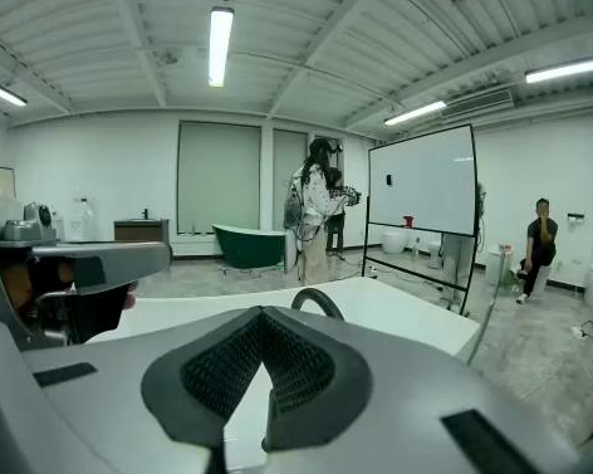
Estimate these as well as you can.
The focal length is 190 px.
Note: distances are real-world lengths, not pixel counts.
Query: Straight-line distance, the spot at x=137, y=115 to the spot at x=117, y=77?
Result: 1.14 m
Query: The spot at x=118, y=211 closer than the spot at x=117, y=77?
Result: no
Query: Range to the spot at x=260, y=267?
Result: 4.29 m
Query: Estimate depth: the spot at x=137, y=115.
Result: 3.04 m
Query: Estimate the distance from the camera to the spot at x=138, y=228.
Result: 3.29 m
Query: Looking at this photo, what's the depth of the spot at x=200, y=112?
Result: 3.71 m
